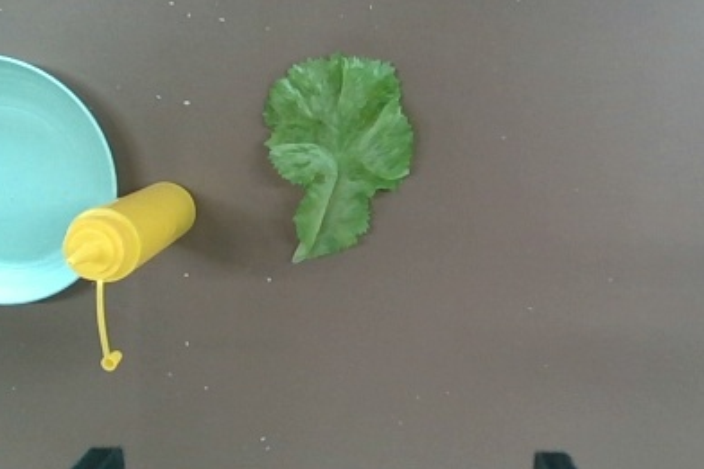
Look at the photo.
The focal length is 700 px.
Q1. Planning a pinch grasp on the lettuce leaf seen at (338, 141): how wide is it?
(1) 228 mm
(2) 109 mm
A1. 2

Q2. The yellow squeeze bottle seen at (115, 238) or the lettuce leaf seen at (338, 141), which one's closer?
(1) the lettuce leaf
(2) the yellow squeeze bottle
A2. 2

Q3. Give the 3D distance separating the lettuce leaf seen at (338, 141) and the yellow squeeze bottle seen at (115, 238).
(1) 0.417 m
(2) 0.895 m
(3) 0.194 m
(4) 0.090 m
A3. 3

